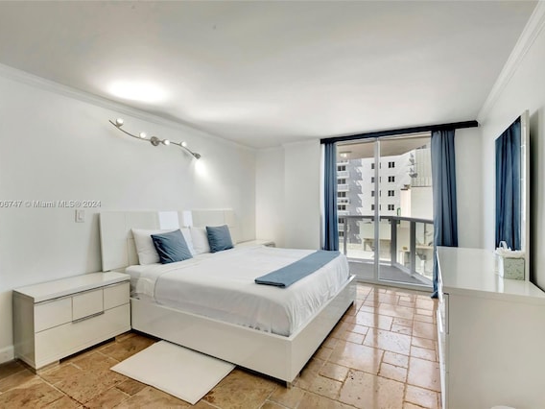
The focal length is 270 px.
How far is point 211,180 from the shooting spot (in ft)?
15.3

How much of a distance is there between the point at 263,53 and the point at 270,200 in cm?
367

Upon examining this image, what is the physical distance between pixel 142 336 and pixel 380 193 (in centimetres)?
392

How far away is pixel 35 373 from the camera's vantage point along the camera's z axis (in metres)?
2.26

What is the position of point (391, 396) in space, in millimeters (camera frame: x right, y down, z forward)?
(853, 1361, 1901)

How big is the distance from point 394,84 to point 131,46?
7.48 ft

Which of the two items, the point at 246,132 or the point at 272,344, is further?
the point at 246,132

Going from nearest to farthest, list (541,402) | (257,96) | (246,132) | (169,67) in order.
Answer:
(541,402) < (169,67) < (257,96) < (246,132)

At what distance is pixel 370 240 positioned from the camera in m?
4.73

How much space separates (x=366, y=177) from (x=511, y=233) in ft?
9.27

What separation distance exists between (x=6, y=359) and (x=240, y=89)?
3147 millimetres

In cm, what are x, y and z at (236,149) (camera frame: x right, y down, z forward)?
(-67, -106, 527)

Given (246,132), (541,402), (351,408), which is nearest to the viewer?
(541,402)

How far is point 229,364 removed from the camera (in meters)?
2.32

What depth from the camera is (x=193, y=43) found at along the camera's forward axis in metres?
1.99

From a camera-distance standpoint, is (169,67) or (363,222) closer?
(169,67)

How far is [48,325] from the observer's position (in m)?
2.31

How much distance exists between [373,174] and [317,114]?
1708 millimetres

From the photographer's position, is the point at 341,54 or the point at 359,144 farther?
the point at 359,144

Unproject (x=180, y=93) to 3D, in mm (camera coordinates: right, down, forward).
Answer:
(-946, -1154, 2891)

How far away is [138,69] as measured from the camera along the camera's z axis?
7.81ft

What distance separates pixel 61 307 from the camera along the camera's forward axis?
2393 millimetres

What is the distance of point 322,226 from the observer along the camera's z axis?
16.1 ft
